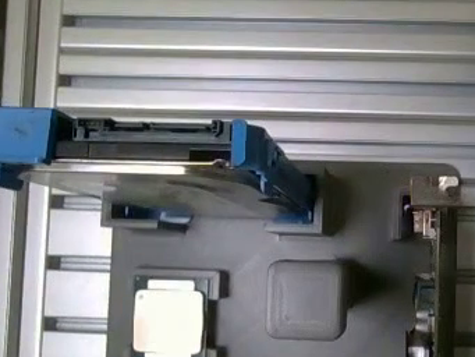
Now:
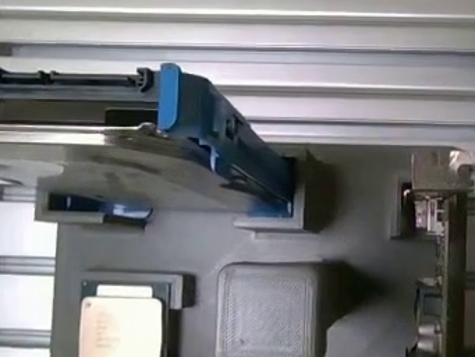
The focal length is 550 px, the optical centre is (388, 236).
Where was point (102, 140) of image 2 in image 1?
[183, 171]
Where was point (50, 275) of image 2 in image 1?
[103, 271]
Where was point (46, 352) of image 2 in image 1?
[102, 336]
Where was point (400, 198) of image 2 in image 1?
[401, 208]
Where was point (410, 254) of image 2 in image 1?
[408, 253]
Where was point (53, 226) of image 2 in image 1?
[108, 230]
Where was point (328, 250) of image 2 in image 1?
[341, 250]
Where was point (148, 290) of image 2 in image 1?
[191, 284]
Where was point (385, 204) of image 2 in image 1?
[388, 212]
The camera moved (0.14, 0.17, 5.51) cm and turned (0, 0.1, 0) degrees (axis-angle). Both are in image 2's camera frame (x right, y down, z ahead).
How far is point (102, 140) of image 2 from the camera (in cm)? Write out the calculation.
Same point in image 1: (183, 171)
Lens distortion: small
Corrected for the turn = (183, 171) rotated by (0, -0.1, 0) degrees = (182, 171)
Parallax in x = 182 - 102 = 80 px
Pixels from centre = 182 - 388 = -206 px
Depth = (focal length · move right - pixels from centre · move ahead) / parallax = (550 · 0.14 - (-206) · 5.51) / 80 = (77 - (-1135.06)) / 80 = 1212.06 / 80 = 15.2 cm
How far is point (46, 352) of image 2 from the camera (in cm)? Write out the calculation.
Same point in image 1: (102, 336)
Lens distortion: too large to triangulate
Estimated depth ≈ 29.5 cm
